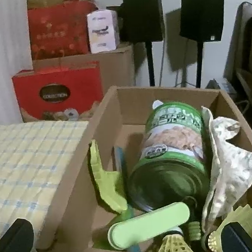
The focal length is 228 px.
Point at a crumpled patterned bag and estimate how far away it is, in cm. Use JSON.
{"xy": [229, 161], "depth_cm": 23.6}
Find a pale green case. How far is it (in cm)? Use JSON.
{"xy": [150, 224], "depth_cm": 23.2}
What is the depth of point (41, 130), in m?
0.507
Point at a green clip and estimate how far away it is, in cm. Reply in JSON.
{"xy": [106, 183], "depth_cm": 30.3}
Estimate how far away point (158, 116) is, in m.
0.328
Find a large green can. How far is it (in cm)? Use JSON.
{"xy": [170, 158], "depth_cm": 24.1}
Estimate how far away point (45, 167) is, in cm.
40.1
